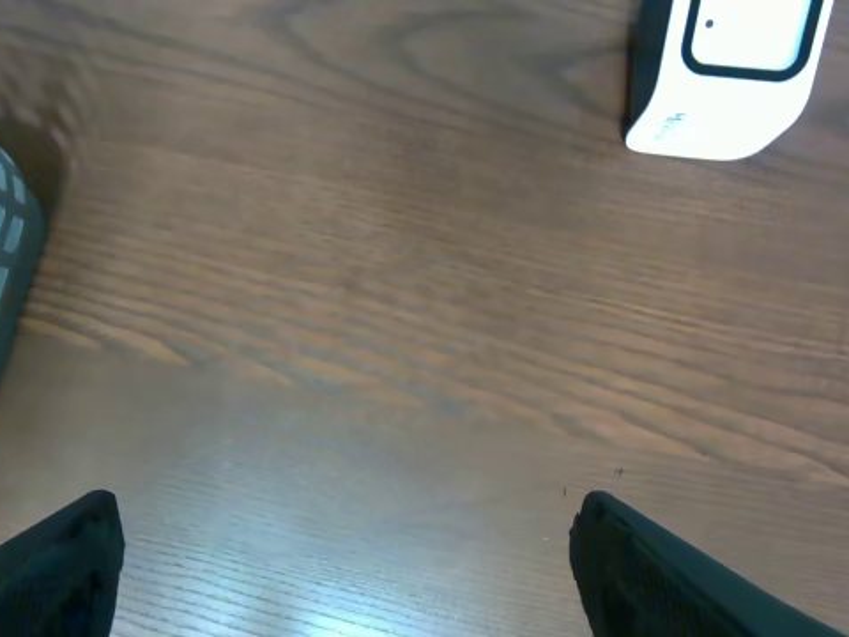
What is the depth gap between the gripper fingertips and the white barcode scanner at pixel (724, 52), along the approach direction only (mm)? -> 294 mm.
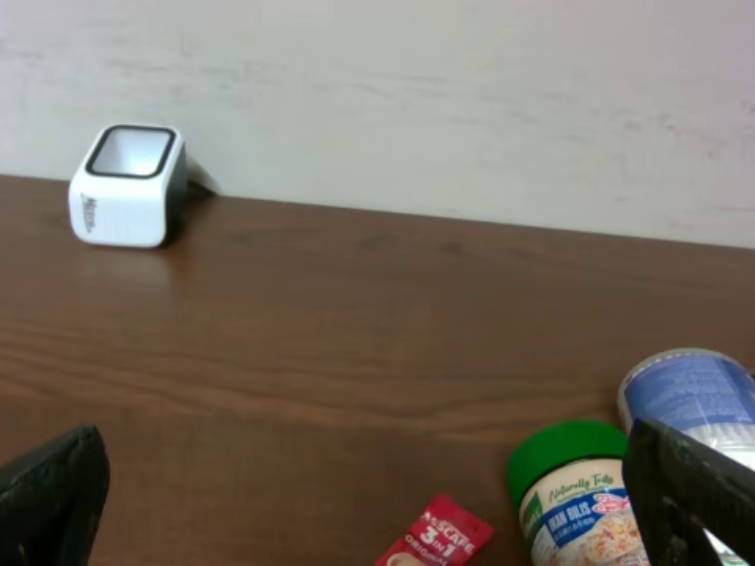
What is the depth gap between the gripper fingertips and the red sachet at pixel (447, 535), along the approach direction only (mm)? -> 108 mm.
